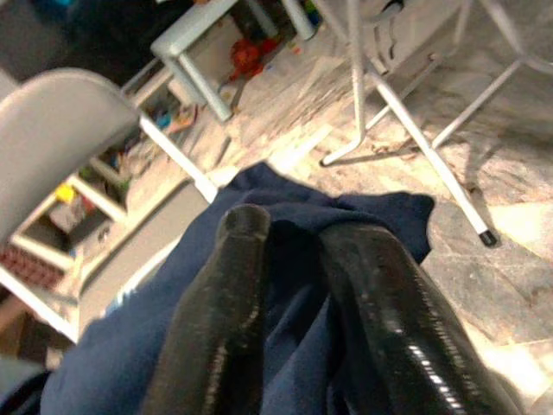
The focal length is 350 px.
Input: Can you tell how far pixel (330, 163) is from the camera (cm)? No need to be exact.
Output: The depth is 118 cm.
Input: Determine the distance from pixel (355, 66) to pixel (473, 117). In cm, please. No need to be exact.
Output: Straight line: 47 cm.
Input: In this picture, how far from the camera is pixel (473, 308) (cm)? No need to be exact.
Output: 72 cm, roughly.
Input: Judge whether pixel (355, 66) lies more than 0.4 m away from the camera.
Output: Yes
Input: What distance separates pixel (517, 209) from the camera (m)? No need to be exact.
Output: Depth: 0.79 m.
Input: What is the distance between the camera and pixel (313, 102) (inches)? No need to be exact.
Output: Pixel (313, 102) sits about 58 in away.
